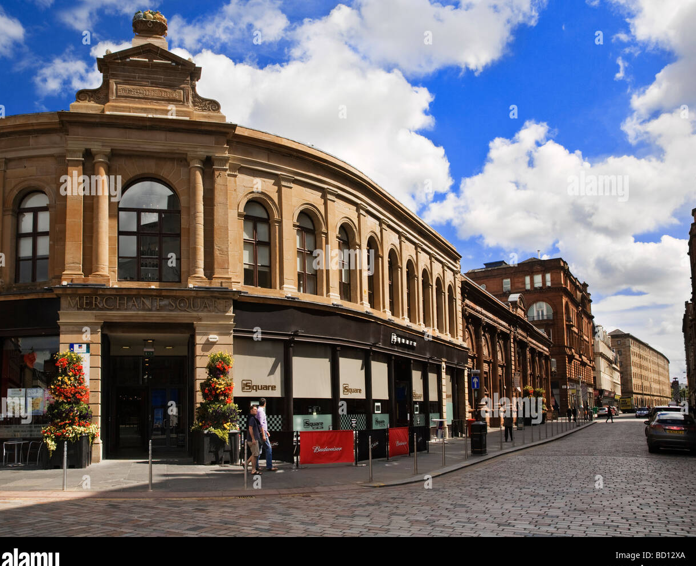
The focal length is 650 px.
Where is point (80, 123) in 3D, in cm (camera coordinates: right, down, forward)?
(-871, -518, 2101)

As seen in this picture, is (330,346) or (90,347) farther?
(330,346)

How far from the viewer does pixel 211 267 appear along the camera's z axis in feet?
71.9

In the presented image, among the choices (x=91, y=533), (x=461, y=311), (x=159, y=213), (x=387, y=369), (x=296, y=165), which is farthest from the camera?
(x=461, y=311)

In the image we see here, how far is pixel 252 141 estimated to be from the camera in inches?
940

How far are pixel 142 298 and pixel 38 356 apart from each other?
407 cm

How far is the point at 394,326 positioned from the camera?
105ft

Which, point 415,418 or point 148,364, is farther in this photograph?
point 415,418

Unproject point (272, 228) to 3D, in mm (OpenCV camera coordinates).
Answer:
(-2880, -2074, 24635)

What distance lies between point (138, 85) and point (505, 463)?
58.5ft

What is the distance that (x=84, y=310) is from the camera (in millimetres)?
20078

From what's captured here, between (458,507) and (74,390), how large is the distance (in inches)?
482

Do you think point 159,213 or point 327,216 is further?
point 327,216

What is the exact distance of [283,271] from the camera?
80.3 ft

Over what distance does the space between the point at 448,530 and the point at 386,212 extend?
24.4 metres

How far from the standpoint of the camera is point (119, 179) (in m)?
21.4

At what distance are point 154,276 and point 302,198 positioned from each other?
7.20 metres

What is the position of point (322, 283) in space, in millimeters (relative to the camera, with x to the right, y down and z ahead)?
(-1067, 13, 26556)

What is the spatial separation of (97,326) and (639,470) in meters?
16.9

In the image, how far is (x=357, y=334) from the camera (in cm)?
2769

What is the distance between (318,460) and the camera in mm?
18991

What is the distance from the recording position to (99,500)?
12.9 m

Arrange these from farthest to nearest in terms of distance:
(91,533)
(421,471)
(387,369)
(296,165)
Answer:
(387,369) → (296,165) → (421,471) → (91,533)
